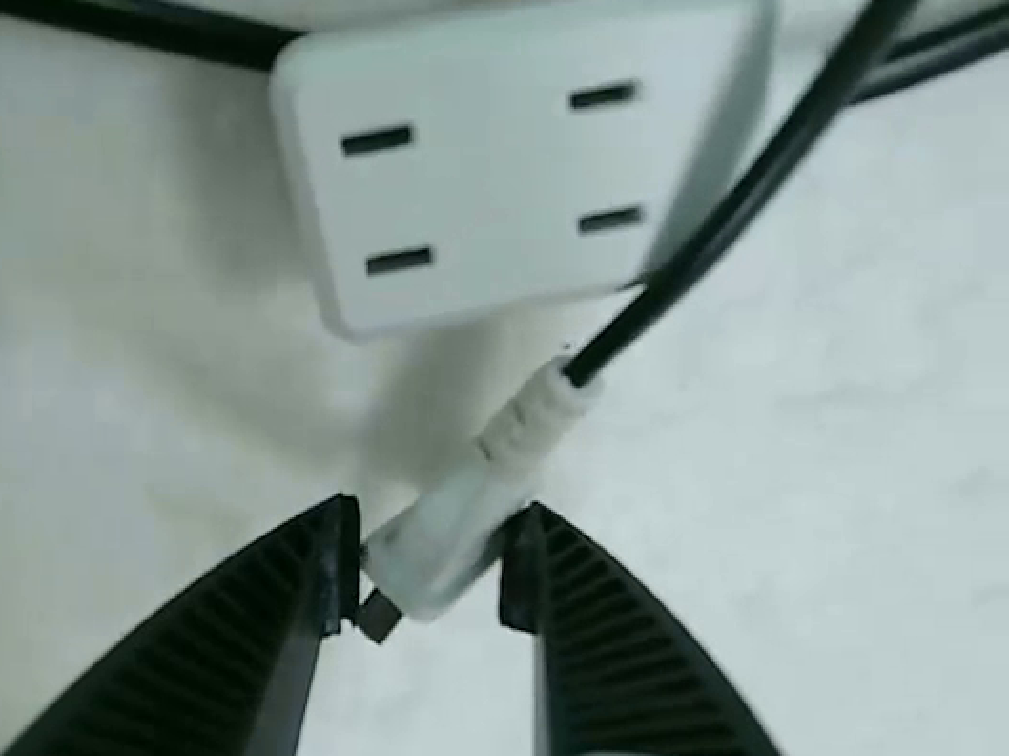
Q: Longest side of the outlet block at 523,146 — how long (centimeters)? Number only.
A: 5
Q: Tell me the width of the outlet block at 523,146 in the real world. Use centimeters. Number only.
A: 3
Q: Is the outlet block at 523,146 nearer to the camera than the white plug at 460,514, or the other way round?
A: outlet block
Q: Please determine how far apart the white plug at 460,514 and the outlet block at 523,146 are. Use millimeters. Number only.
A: 53
